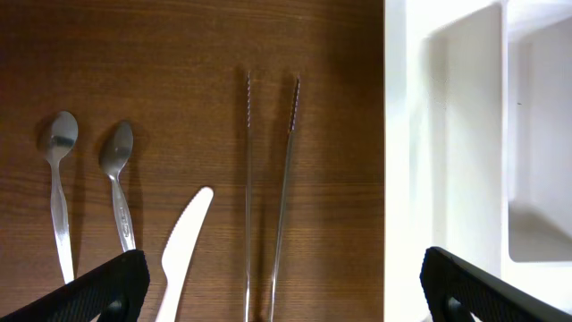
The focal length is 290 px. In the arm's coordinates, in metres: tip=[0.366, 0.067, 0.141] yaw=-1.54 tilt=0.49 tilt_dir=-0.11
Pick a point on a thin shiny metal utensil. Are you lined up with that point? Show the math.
Thin shiny metal utensil: at (297, 89)
Spot straight below the gripper: (272, 207)
Gap right in the image ≈ 0.020 m
Gap up in the image ≈ 0.099 m
Image right, in the arm's axes = (cos(yaw), sin(yaw)) = (cos(-1.54), sin(-1.54)) = (0.031, -1.000)
Image up, in the arm's axes = (-sin(yaw), cos(yaw)) = (1.000, 0.031)
Move = gap right * image right + gap up * image up = 0.020 * (0.031, -1.000) + 0.099 * (1.000, 0.031) = (0.100, -0.017) m
Goal = tip + move = (0.366, 0.067) + (0.100, -0.017) = (0.466, 0.050) m
Distance to move = sqrt(0.100^2 + (-0.017)^2) = 0.101 m
Lined up (within 0.02 m)? 0.101 >= 0.02, so no
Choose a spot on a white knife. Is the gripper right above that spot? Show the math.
White knife: at (177, 254)
Spot straight below the gripper: (272, 207)
Gap right in the image ≈ -0.078 m
Gap up in the image ≈ -0.039 m
Image right, in the arm's axes = (cos(yaw), sin(yaw)) = (cos(-1.54), sin(-1.54)) = (0.031, -1.000)
Image up, in the arm's axes = (-sin(yaw), cos(yaw)) = (1.000, 0.031)
Move = gap right * image right + gap up * image up = -0.078 * (0.031, -1.000) + (-0.039) * (1.000, 0.031) = (-0.041, 0.077) m
Goal = tip + move = (0.366, 0.067) + (-0.041, 0.077) = (0.325, 0.144) m
Distance to move = sqrt((-0.041)^2 + 0.077^2) = 0.087 m
Lined up (within 0.02 m)? 0.087 >= 0.02, so no
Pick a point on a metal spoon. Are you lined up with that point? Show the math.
Metal spoon: at (118, 147)
Spot straight below the gripper: (272, 207)
Gap right in the image ≈ -0.126 m
Gap up in the image ≈ 0.049 m
Image right, in the arm's axes = (cos(yaw), sin(yaw)) = (cos(-1.54), sin(-1.54)) = (0.031, -1.000)
Image up, in the arm's axes = (-sin(yaw), cos(yaw)) = (1.000, 0.031)
Move = gap right * image right + gap up * image up = -0.126 * (0.031, -1.000) + 0.049 * (1.000, 0.031) = (0.045, 0.128) m
Goal = tip + move = (0.366, 0.067) + (0.045, 0.128) = (0.411, 0.195) m
Distance to move = sqrt(0.045^2 + 0.128^2) = 0.136 m
Lined up (within 0.02 m)? 0.136 >= 0.02, so no
